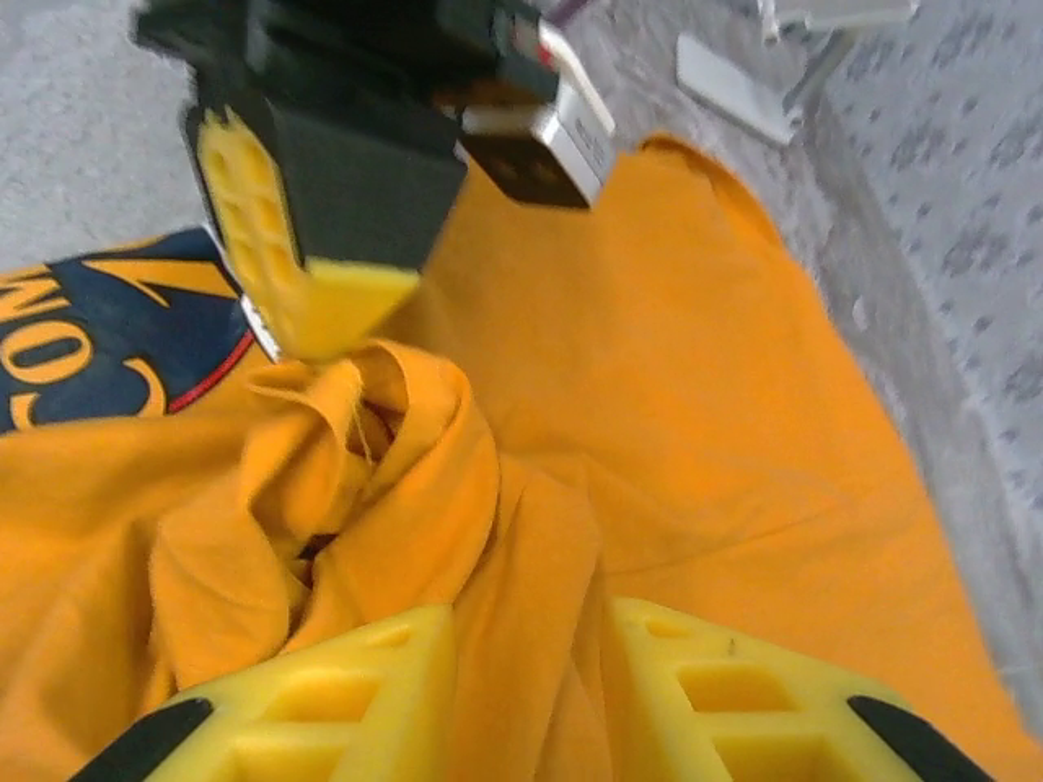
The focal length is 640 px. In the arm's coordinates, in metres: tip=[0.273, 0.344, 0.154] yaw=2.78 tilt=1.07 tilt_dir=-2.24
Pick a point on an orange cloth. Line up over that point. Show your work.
Orange cloth: pixel (672, 439)
Going straight down, the gripper lands at: (339, 703)
Offset right in the image: about 0.135 m
Offset up in the image: about 0.113 m
Image right, in the arm's axes = (cos(yaw), sin(yaw)) = (cos(2.78), sin(2.78)) = (-0.935, 0.354)
Image up, in the arm's axes = (-sin(yaw), cos(yaw)) = (-0.354, -0.935)
Move = offset right * image right + offset up * image up = 0.135 * (-0.935, 0.354) + 0.113 * (-0.354, -0.935) = (-0.166, -0.058) m
Target = tip + move = (0.273, 0.344) + (-0.166, -0.058) = (0.107, 0.286) m
Distance to move = sqrt((-0.166)^2 + (-0.058)^2) = 0.176 m
Lined up before the move (within 0.02 m)? 0.176 >= 0.02, so no
